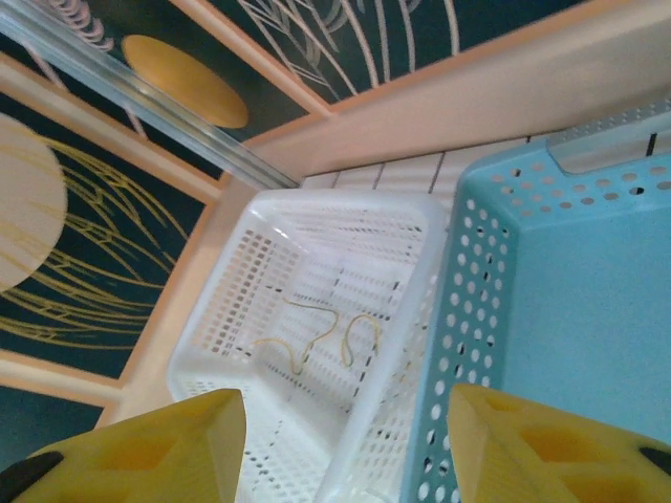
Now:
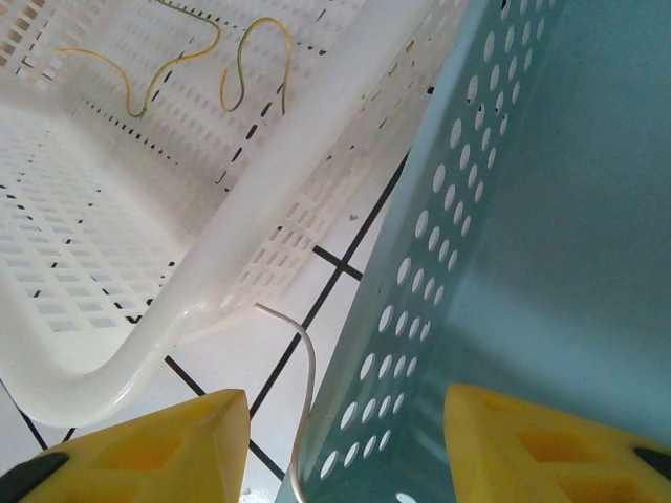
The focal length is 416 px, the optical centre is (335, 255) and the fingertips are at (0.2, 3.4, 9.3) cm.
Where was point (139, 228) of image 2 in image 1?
[305, 448]
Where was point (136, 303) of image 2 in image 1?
[308, 498]
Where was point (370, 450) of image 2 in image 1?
out of view
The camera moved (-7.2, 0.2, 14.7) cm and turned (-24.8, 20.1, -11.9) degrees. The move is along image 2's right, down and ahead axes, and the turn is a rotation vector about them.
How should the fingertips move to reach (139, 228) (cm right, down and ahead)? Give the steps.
Match in image 1: (305, 448)
Lens distortion: small, but there's too little parallax to triangulate reliably
Estimated depth ≈ 25.6 cm
Right of the camera = (x − centre x) × depth / focal length = (139 − 335) × 25.6 / 416 = -12.1 cm
Down from the camera = (y − centre y) × depth / focal length = (228 − 255) × 25.6 / 416 = -1.7 cm
Offset = (right, down, depth) − fingertips = (-12.1, -1.7, 25.6) − (0.2, 3.4, 9.3) = (-12.3, -5.1, 16.3) cm
Between the fingers? no
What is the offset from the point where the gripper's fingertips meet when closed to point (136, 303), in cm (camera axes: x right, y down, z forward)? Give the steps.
Match in image 1: (308, 498)
Lens distortion: small, but there's too little parallax to triangulate reliably
Estimated depth ≈ 18.1 cm
Right of the camera = (x − centre x) × depth / focal length = (136 − 335) × 18.1 / 416 = -8.7 cm
Down from the camera = (y − centre y) × depth / focal length = (303 − 255) × 18.1 / 416 = 2.1 cm
Offset = (right, down, depth) − fingertips = (-8.7, 2.1, 18.1) − (0.2, 3.4, 9.3) = (-8.9, -1.3, 8.8) cm
Between the fingers? no
